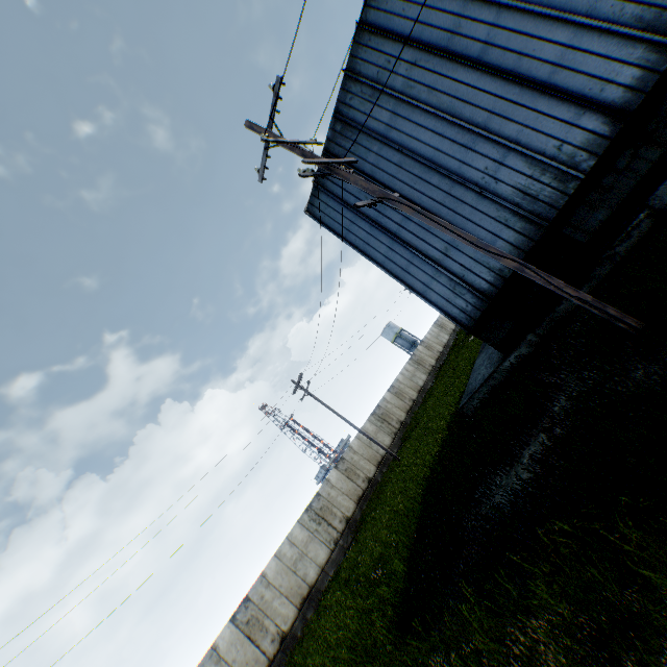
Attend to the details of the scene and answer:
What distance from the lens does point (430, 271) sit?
1302 centimetres

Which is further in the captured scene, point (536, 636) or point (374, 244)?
point (374, 244)

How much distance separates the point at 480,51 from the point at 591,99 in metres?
3.55

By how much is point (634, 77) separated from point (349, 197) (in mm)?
9259

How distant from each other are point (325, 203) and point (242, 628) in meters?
21.8

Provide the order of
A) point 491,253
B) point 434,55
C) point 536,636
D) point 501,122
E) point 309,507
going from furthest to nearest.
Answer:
point 309,507 > point 434,55 > point 501,122 > point 491,253 > point 536,636

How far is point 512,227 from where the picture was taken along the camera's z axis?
10750 millimetres

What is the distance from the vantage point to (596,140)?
888cm

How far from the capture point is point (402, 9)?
36.5 ft

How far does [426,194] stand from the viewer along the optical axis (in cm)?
1230

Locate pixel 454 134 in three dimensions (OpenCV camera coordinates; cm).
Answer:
(405, -662, 1112)

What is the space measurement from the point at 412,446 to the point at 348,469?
6983mm

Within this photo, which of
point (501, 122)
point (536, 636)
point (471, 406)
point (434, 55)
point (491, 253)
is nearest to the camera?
point (536, 636)

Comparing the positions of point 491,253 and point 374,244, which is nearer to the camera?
point 491,253

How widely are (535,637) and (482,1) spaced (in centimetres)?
1464

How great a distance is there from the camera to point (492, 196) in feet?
35.7

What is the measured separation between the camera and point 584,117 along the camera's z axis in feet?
29.2

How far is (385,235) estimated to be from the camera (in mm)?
13930

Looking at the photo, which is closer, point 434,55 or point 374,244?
point 434,55

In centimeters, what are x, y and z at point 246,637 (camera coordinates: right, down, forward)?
(-444, 1551, 1703)

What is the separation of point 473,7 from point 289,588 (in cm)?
2681

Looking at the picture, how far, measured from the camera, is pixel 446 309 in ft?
42.7

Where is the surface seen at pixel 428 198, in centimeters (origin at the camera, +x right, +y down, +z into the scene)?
(351, -497, 1229)
